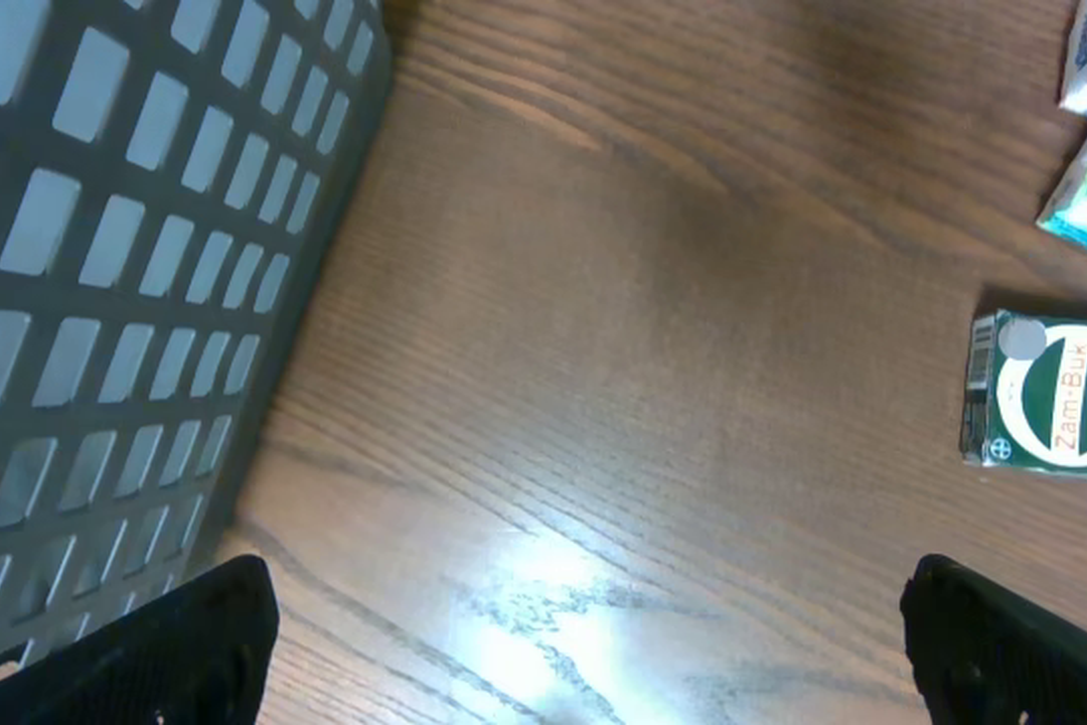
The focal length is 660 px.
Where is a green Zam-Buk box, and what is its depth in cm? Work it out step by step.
Location: (1063, 373)
Endpoints: (1054, 473), (1072, 321)
Apparent size = √((1072 - 1054)² + (473 - 321)²) = 153 px
Real size ≈ 6.0 cm
Distance from the camera = focal length × real size / apparent size = 660 × 6.0 / 153 = 25.9 cm
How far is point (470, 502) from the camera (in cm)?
31.0
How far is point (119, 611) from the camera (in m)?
0.247
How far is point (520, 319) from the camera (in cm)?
31.2
